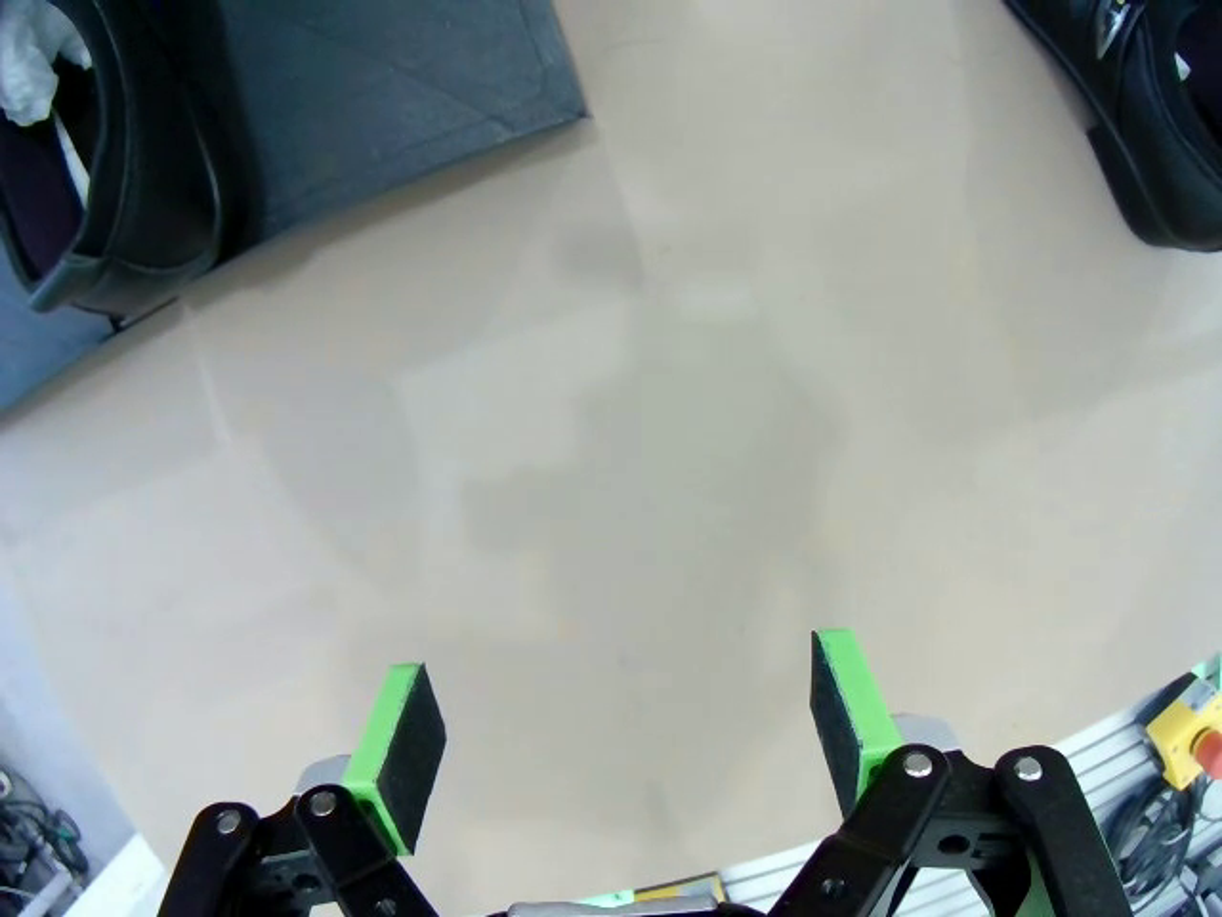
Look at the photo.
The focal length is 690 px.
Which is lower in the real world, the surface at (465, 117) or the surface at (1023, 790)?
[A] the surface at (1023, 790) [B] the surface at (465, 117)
B
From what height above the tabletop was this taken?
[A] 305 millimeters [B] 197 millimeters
A
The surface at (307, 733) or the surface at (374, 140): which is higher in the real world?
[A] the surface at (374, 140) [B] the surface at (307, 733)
A
